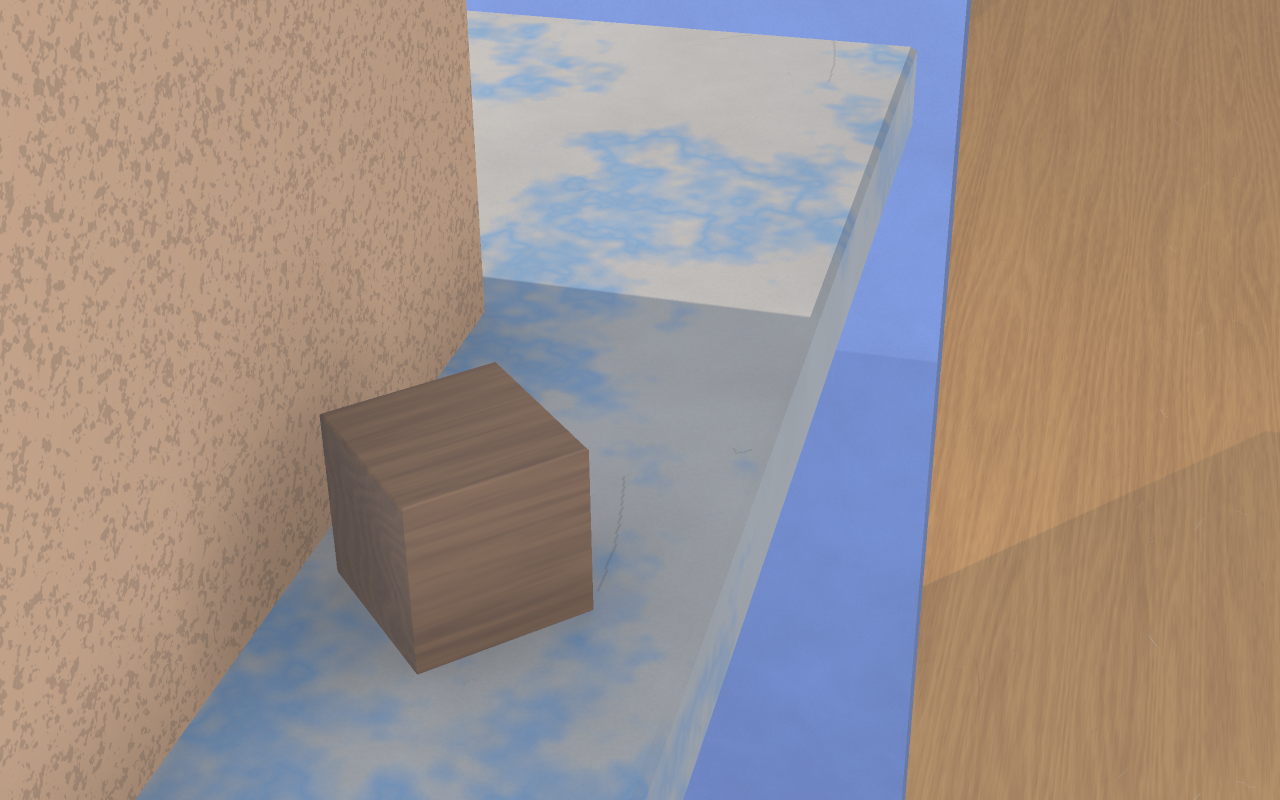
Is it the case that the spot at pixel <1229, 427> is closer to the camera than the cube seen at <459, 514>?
No.
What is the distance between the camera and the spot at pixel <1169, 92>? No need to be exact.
245 centimeters.
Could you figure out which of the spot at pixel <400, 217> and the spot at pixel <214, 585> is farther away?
The spot at pixel <400, 217>.
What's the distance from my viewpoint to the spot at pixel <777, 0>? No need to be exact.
70 centimeters.
